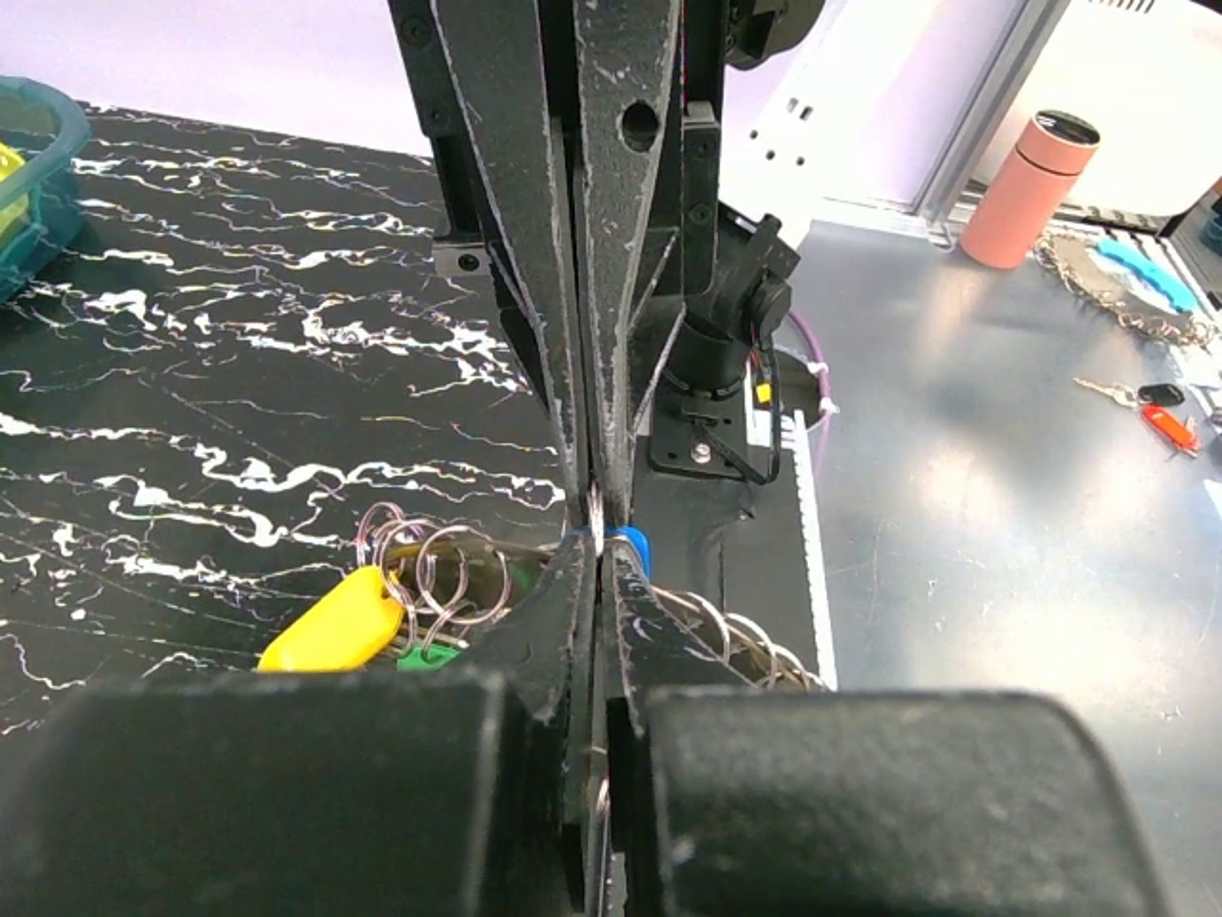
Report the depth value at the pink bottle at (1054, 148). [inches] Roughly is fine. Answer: Its depth is about 26 inches.
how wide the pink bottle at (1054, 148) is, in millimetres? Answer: I'd put it at 63 millimetres.
